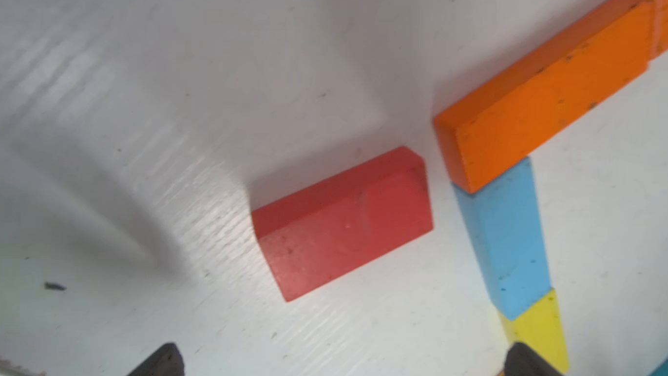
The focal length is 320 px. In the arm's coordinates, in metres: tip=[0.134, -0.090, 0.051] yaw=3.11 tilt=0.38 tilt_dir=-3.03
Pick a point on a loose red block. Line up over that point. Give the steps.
Loose red block: at (345, 223)
Going straight down, the gripper lands at: (303, 290)
Gap right in the picture ≈ 0.015 m
Gap up in the picture ≈ 0.022 m
Picture right, in the arm's axes = (cos(yaw), sin(yaw)) = (cos(3.11), sin(3.11)) = (-1.000, 0.032)
Picture up, in the arm's axes = (-sin(yaw), cos(yaw)) = (-0.032, -1.000)
Move = gap right · picture right + gap up · picture up = 0.015 · (-1.000, 0.032) + 0.022 · (-0.032, -1.000) = (-0.016, -0.022) m
New position = tip + move = (0.134, -0.090) + (-0.016, -0.022) = (0.118, -0.112) m
Distance to move = √((-0.016)² + (-0.022)²) = 0.027 m
Lined up already (within 0.02 m)? 0.027 ≥ 0.02, so no
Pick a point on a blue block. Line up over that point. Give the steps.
Blue block: at (503, 238)
Going straight down, the gripper lands at: (303, 290)
Gap right in the picture ≈ 0.089 m
Gap up in the picture ≈ 0.000 m
Picture right, in the arm's axes = (cos(yaw), sin(yaw)) = (cos(3.11), sin(3.11)) = (-1.000, 0.032)
Picture up, in the arm's axes = (-sin(yaw), cos(yaw)) = (-0.032, -1.000)
Move = gap right · picture right + gap up · picture up = 0.089 · (-1.000, 0.032) + 0.000 · (-0.032, -1.000) = (-0.089, 0.003) m
New position = tip + move = (0.134, -0.090) + (-0.089, 0.003) = (0.045, -0.087) m
Distance to move = √((-0.089)² + 0.003²) = 0.089 m
Lined up already (within 0.02 m)? 0.089 ≥ 0.02, so no
